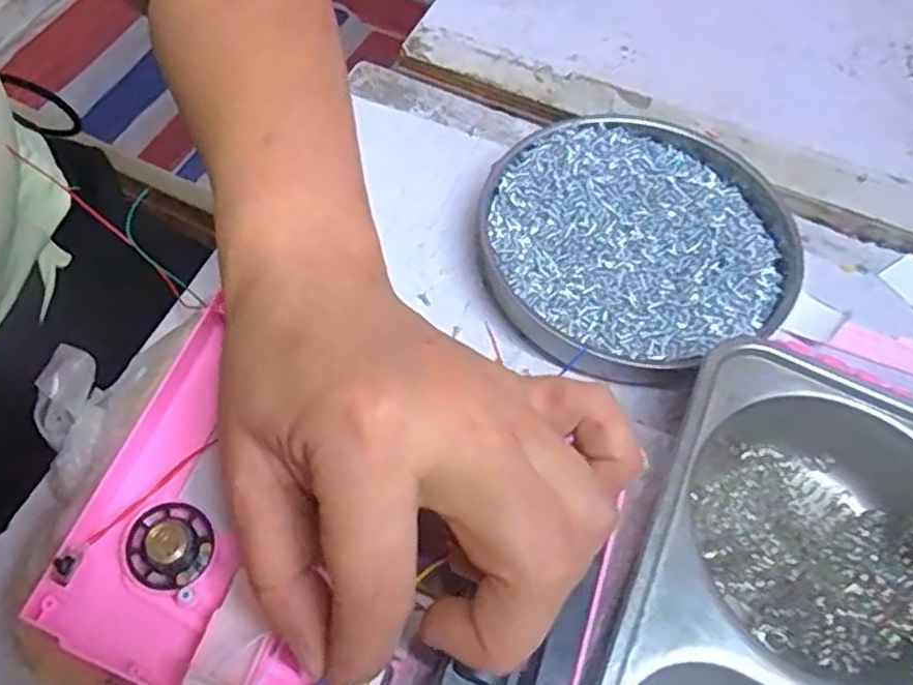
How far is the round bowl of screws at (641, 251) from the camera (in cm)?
33.1
